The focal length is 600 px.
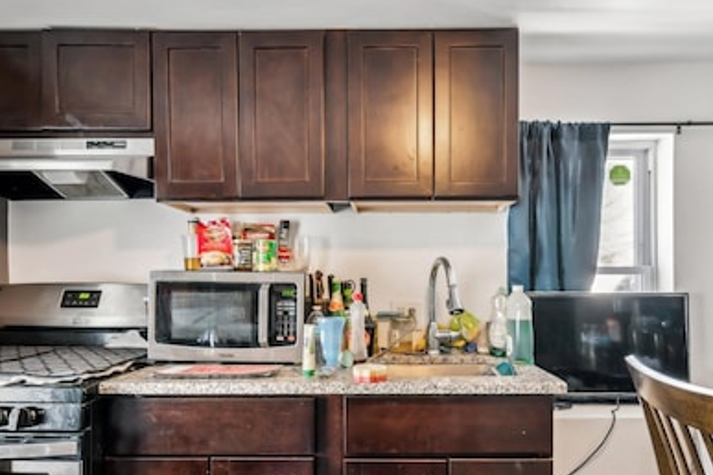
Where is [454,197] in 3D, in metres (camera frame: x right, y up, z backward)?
(0.38, 0.15, -2.36)

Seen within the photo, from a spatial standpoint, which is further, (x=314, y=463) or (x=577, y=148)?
(x=577, y=148)

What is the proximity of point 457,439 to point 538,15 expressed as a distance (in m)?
1.56

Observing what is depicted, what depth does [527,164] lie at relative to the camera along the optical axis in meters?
2.75

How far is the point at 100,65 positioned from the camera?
246 centimetres

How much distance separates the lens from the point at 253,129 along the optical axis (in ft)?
7.91

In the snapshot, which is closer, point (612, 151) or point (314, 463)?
point (314, 463)

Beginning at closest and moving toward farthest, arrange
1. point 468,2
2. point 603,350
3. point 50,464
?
point 50,464 → point 468,2 → point 603,350

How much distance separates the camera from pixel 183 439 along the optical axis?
1.92 metres

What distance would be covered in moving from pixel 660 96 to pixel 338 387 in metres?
2.05

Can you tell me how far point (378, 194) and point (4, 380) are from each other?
55.2 inches

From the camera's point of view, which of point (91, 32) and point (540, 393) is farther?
point (91, 32)

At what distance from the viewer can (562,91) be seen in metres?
2.83

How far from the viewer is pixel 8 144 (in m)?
2.45

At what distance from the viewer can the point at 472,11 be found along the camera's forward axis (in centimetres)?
226

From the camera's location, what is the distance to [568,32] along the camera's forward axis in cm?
244

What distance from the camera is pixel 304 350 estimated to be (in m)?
2.11

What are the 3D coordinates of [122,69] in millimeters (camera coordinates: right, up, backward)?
(-913, 652, -2461)

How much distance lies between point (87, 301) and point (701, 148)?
2.84 metres

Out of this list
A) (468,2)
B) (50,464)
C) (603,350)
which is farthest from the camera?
(603,350)

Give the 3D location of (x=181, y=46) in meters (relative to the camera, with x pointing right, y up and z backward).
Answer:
(-0.68, 0.74, -2.45)

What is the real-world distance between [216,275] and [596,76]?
1934mm

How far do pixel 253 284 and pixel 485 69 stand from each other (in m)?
1.22
